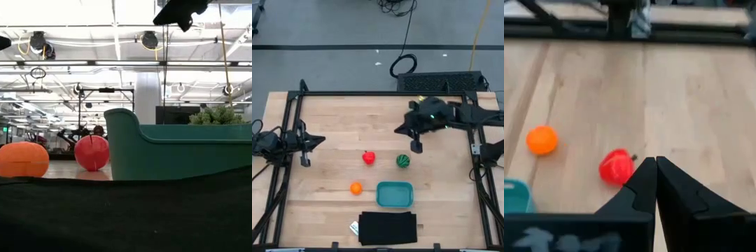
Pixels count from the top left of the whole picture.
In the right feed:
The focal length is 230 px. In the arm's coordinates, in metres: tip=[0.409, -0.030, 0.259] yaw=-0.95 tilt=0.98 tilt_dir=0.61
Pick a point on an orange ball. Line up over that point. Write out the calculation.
Orange ball: pixel (542, 140)
Going straight down, the gripper lands at: (636, 247)
Gap right in the image ≈ -0.158 m
Gap up in the image ≈ 0.155 m
Image right, in the arm's axes = (cos(yaw), sin(yaw)) = (cos(-0.95), sin(-0.95)) = (0.582, -0.813)
Image up, in the arm's axes = (-sin(yaw), cos(yaw)) = (0.813, 0.582)
Move = gap right * image right + gap up * image up = -0.158 * (0.582, -0.813) + 0.155 * (0.813, 0.582) = (0.034, 0.219) m
New position = tip + move = (0.409, -0.030) + (0.034, 0.219) = (0.443, 0.189) m
Length of the move = sqrt(0.034^2 + 0.219^2) = 0.222 m
Lined up to begin with (within 0.02 m)? 0.222 >= 0.02, so no
